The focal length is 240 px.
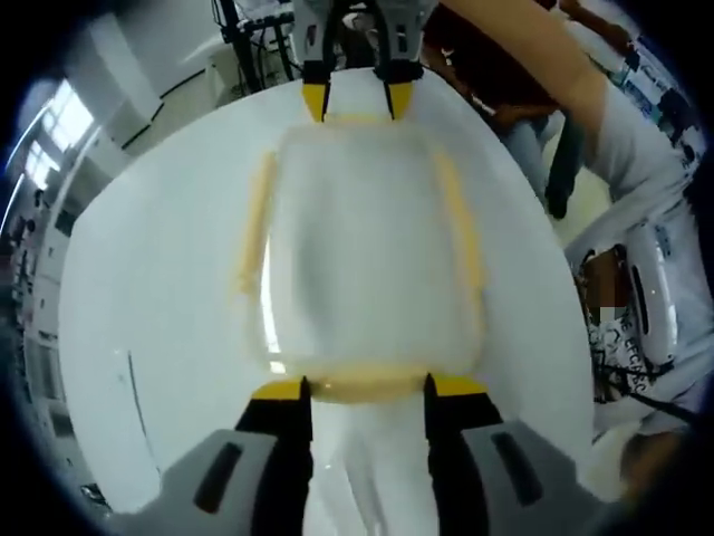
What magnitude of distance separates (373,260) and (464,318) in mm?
94

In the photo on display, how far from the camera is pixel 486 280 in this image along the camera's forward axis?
0.195 metres

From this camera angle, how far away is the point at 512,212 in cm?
21.7

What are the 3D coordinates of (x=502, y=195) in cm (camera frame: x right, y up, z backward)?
(15.9, 8.0, -22.4)

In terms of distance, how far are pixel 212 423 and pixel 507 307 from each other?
0.308 meters

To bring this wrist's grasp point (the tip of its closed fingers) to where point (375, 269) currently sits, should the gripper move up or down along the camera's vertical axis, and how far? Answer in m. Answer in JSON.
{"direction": "up", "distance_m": 0.048}

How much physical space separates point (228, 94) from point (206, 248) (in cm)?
231.4

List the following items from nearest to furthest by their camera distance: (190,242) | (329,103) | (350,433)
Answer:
1. (350,433)
2. (190,242)
3. (329,103)

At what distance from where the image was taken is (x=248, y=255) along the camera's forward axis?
8.33 inches

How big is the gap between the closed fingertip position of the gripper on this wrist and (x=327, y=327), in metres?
0.057

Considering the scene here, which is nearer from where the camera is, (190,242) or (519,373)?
(519,373)

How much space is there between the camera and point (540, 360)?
16.6 cm

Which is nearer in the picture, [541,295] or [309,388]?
[309,388]

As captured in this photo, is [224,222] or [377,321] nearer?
[377,321]

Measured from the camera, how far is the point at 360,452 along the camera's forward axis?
0.152 metres

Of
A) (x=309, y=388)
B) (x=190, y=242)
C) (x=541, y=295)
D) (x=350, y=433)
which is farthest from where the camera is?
(x=190, y=242)

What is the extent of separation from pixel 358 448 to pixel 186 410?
185 mm

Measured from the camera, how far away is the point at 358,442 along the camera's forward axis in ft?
0.510

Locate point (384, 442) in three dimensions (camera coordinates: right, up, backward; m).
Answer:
(0.018, -0.146, -0.155)

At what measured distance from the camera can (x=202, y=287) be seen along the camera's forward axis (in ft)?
0.675

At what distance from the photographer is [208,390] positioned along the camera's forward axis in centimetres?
17.1

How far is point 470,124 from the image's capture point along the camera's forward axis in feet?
0.876

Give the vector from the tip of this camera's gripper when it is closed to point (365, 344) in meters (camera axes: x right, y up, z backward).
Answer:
(0.004, -0.008, -0.046)

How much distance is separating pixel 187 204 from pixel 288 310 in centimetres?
22.2

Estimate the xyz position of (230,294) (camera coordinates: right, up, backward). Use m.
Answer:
(-0.129, -0.027, -0.202)

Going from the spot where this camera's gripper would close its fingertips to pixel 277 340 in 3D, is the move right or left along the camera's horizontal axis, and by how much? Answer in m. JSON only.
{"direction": "left", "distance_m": 0.066}

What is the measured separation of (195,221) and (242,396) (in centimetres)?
21.0
